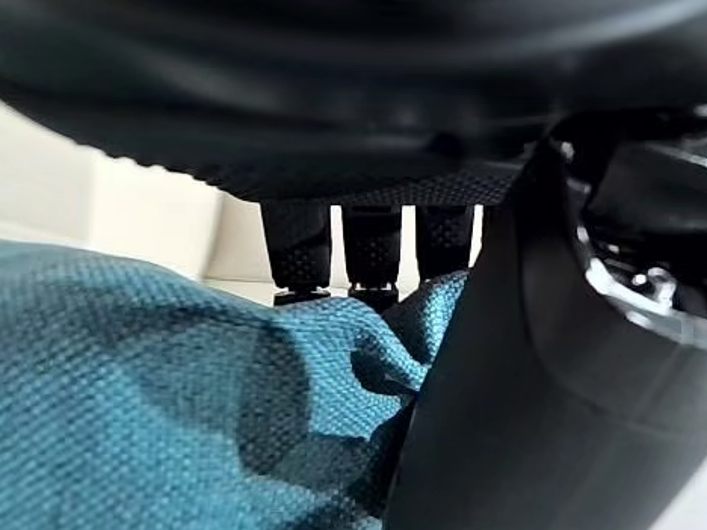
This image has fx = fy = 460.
Comparing the point at column 691, row 322 and the point at column 482, row 443, the smaller distance from the camera belongs to the point at column 691, row 322.
The range from the camera to the point at column 614, row 249 is 0.08 m.
When the point at column 21, row 370 and the point at column 159, row 123 are compared by distance to the camera, the closer is the point at column 159, row 123.
